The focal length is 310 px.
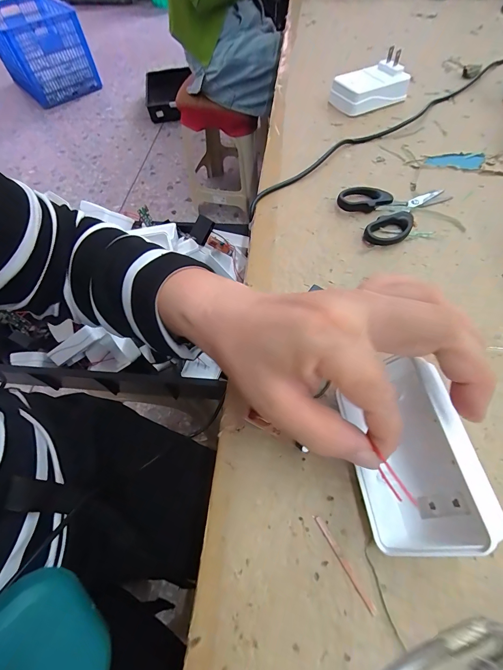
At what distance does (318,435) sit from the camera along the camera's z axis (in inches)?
5.63

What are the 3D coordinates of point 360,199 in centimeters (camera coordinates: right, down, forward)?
(10.6, -13.2, 30.4)

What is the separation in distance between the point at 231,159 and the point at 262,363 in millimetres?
1783

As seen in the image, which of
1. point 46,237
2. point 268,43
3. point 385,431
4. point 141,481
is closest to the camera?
point 385,431

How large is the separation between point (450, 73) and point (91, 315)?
613 mm

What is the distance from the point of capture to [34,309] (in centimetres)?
28.1

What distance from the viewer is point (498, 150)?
1.129 feet

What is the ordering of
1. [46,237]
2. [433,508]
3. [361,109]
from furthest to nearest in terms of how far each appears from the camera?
[361,109]
[46,237]
[433,508]

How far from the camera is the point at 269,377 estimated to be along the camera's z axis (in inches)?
5.60

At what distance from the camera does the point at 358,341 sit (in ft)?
0.419

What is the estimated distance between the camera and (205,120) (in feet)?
3.652

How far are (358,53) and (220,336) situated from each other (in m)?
0.629

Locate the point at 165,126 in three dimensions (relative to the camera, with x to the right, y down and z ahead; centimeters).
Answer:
(-53.4, -129.6, 194.6)

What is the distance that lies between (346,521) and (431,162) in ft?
1.204

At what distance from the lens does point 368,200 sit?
0.299 metres

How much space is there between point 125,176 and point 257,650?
2110mm

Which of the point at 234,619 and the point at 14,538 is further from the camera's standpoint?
the point at 14,538

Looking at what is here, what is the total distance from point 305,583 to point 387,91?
1.653ft

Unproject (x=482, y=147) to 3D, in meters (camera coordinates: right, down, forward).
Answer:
(0.258, -0.210, 0.349)

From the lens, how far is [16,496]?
24.8 centimetres

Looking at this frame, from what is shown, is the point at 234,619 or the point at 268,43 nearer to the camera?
the point at 234,619

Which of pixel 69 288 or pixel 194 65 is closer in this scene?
pixel 69 288

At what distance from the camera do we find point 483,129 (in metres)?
0.368
